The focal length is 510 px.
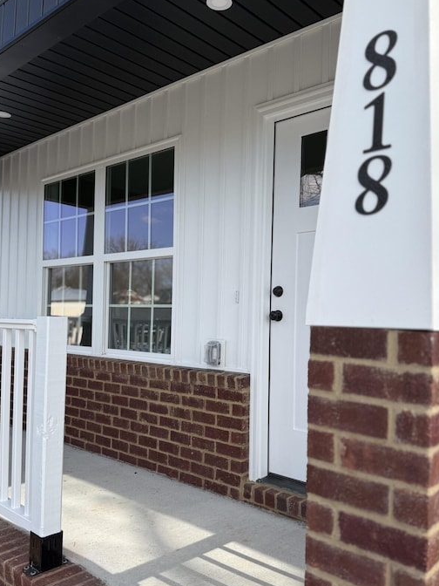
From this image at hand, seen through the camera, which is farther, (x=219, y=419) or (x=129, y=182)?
(x=129, y=182)

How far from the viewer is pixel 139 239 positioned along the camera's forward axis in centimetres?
412

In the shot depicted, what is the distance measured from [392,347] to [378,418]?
0.16 meters

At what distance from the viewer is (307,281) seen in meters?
2.98

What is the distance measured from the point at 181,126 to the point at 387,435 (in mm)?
3112

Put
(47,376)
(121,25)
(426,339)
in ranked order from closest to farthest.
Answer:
(426,339), (47,376), (121,25)

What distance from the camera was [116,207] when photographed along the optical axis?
14.3 feet

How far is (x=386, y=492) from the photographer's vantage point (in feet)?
3.66

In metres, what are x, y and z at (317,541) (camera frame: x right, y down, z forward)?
(0.24, 0.61, 1.23)

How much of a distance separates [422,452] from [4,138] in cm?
512

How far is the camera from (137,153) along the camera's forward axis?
4102 mm

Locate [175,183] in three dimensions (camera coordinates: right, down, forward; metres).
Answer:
(-0.32, -0.80, 3.75)

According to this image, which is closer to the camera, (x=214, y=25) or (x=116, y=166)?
(x=214, y=25)

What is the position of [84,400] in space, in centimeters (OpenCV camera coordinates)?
(-113, 90, 421)

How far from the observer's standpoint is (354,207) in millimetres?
1222

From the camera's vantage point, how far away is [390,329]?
1.13 meters

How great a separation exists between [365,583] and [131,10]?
2.84 metres

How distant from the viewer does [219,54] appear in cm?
333

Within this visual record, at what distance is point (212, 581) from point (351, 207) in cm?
170

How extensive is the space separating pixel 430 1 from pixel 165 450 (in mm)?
3042

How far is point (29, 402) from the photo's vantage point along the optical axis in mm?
2199

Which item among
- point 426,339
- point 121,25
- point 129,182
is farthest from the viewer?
point 129,182

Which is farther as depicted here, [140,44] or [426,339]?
[140,44]
